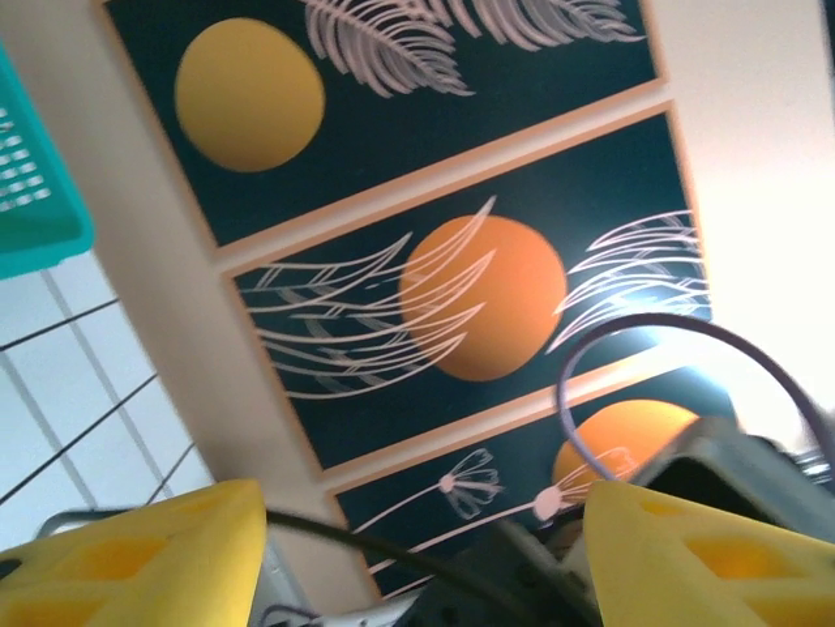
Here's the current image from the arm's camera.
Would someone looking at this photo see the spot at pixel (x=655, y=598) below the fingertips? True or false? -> true
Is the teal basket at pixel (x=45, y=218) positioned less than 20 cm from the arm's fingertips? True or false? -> false
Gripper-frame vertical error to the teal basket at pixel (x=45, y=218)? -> down: 3.9 cm
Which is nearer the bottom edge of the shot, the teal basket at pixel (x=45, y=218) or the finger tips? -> the finger tips
